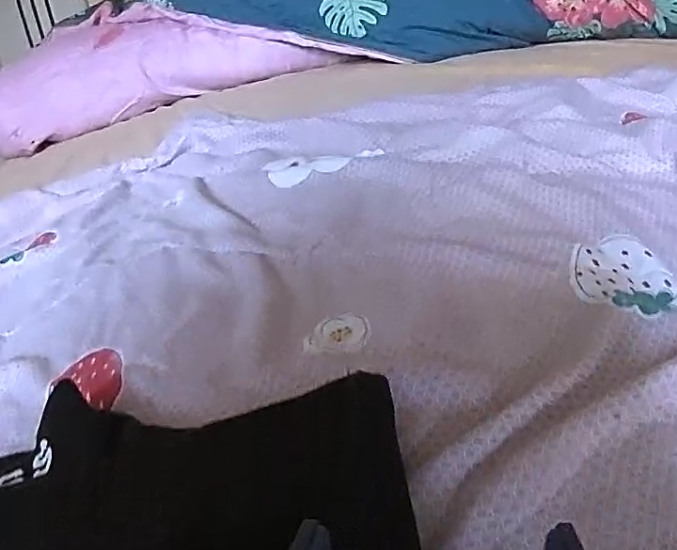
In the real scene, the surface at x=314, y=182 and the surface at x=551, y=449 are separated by two hundred ninety-five millimetres, point to point.
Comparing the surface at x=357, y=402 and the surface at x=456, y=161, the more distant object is the surface at x=456, y=161.
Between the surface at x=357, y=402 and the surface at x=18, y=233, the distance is four hundred eighty-eight millimetres.
